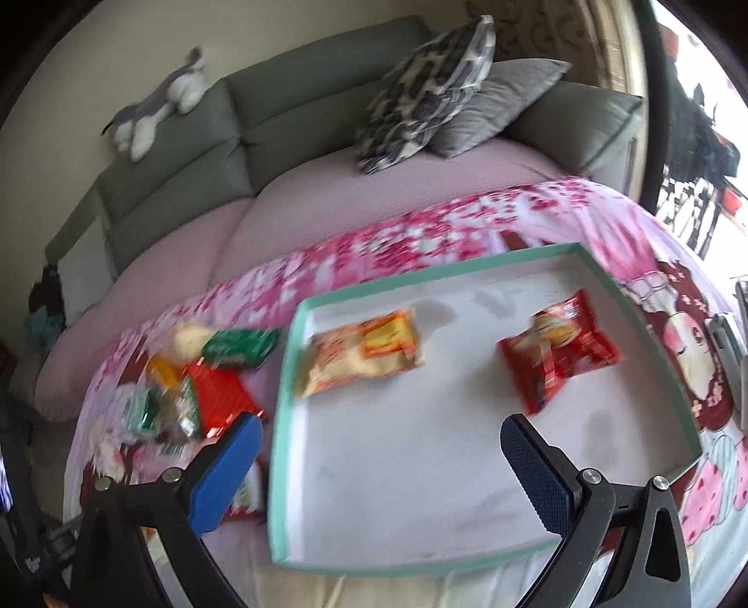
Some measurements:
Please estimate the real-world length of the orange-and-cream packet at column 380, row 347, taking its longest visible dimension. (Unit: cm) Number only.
8.2
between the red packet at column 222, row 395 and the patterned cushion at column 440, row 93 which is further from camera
patterned cushion
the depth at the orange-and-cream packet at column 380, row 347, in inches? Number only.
7.9
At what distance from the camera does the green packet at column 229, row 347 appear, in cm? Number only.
25.5
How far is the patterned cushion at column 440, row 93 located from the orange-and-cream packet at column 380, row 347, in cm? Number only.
47.1
